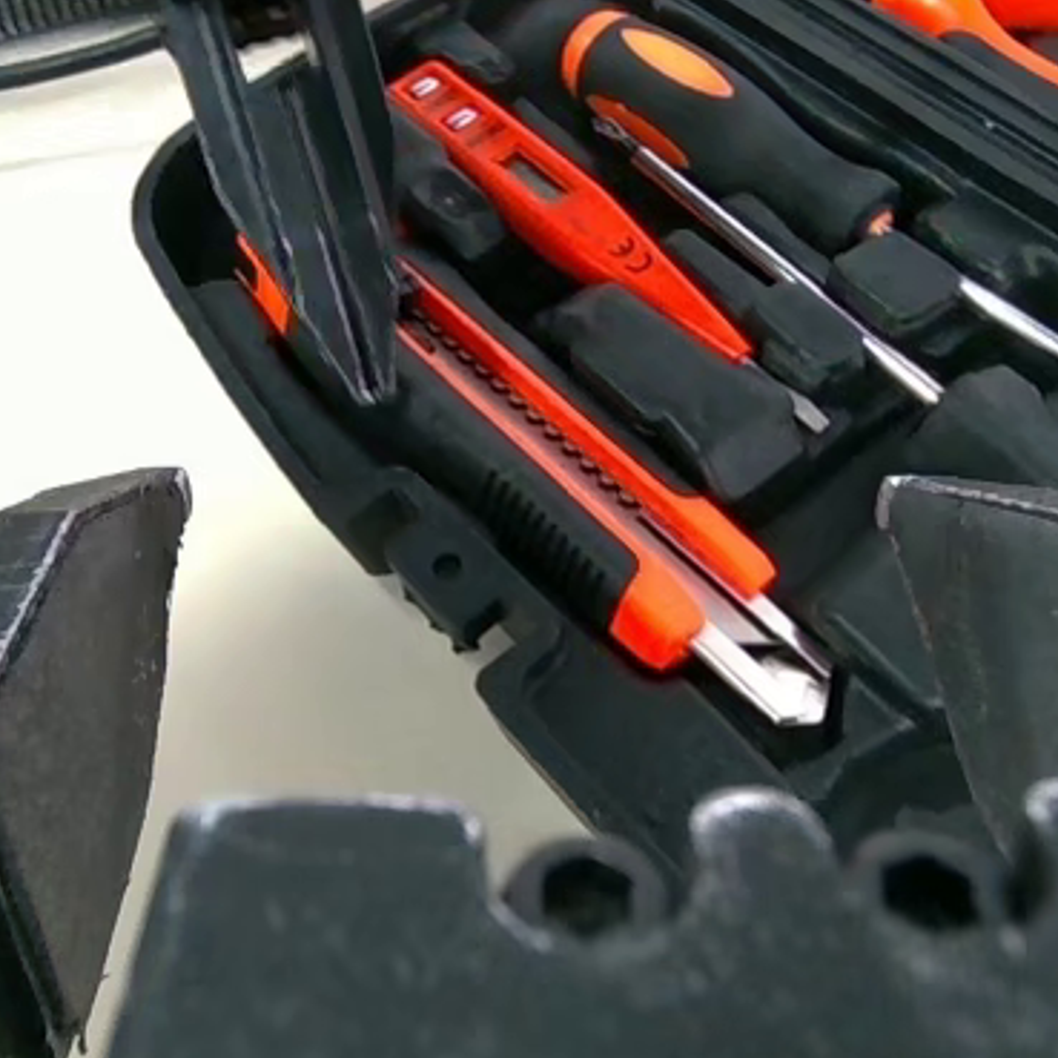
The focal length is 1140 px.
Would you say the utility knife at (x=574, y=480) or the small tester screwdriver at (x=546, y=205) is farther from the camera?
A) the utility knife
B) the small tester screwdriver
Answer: B
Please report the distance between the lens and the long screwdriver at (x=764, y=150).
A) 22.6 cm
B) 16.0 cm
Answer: A
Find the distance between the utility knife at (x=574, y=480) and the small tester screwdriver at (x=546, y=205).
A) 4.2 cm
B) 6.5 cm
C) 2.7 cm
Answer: B
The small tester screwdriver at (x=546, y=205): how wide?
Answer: 1.8 cm.
